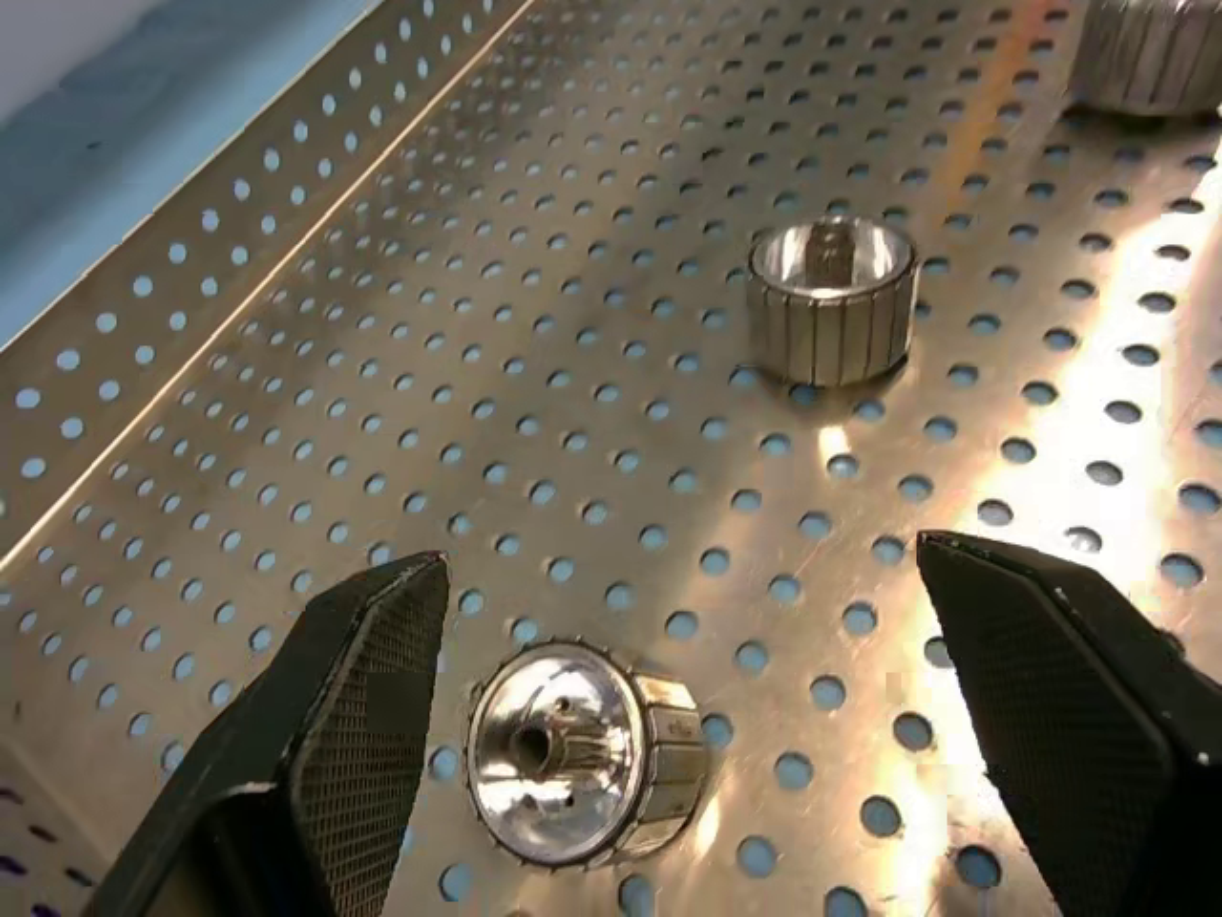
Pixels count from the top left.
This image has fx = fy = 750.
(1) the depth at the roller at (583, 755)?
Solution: The depth is 12.3 cm.
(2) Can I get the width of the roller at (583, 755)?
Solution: 4.5 cm, roughly.
